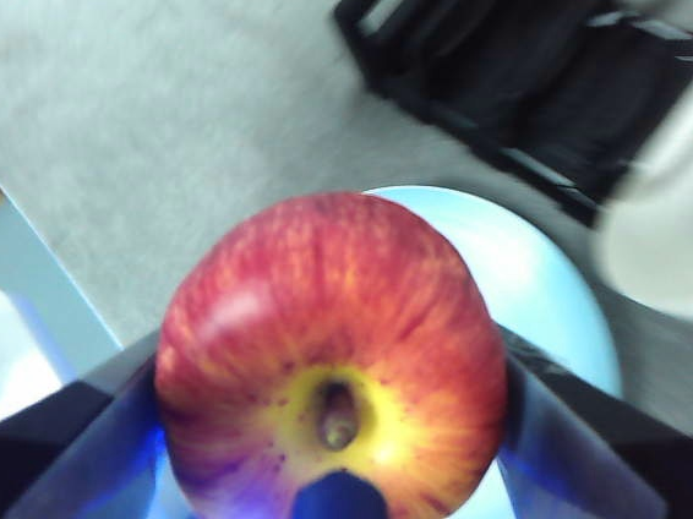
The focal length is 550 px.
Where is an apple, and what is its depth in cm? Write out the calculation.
Location: (332, 355)
Opposite edges: (157, 355), (505, 355)
Span in pixels = 505 - 157 = 348 px
Physical span ≈ 6.4 cm
Distance from the camera = focal length × physical span / span in pixels = 550 × 6.4 / 348 = 10.1 cm
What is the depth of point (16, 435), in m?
0.08
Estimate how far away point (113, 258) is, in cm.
39.4
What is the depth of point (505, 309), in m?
0.30
